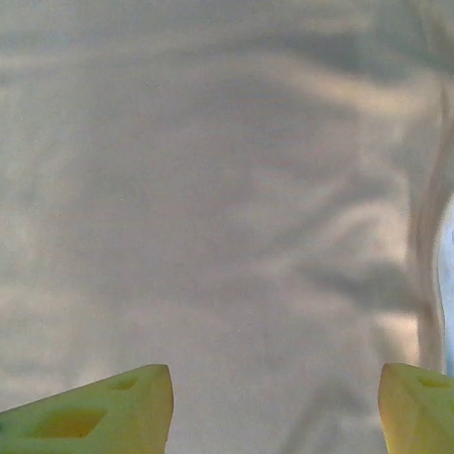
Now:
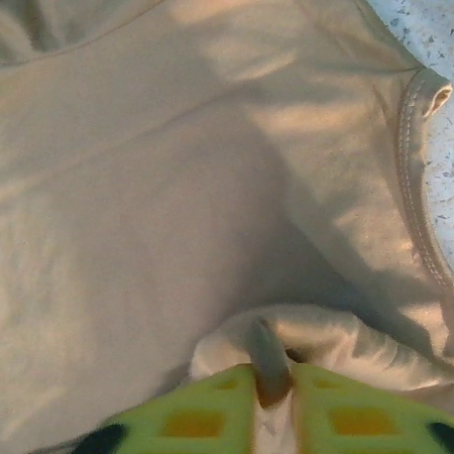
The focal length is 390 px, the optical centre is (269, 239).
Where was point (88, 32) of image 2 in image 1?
out of view
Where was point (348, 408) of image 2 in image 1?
on the gripper
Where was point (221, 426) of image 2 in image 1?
on the gripper
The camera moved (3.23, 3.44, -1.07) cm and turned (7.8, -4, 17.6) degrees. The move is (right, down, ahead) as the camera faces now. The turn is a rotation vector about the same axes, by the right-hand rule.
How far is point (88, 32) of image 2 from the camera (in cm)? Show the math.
In image 1: out of view, so can't triangulate
Depth ~ 21.9 cm
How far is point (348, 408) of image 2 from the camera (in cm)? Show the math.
In image 1: it moves with the camera, so can't triangulate
Depth ~ 7.0 cm
